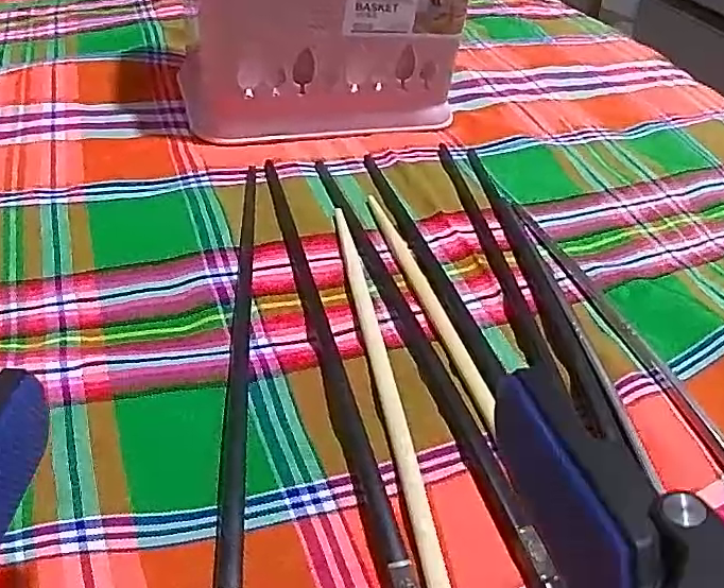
How much further away from here is the spot at pixel (120, 18) than the spot at pixel (350, 307)?
approx. 6.0 inches
Is the spot at pixel (399, 320) nearer the camera than the spot at pixel (520, 35), or is it the reverse?
the spot at pixel (399, 320)
The spot at pixel (361, 86): how much farther than the spot at pixel (436, 364)?
approx. 4.1 inches
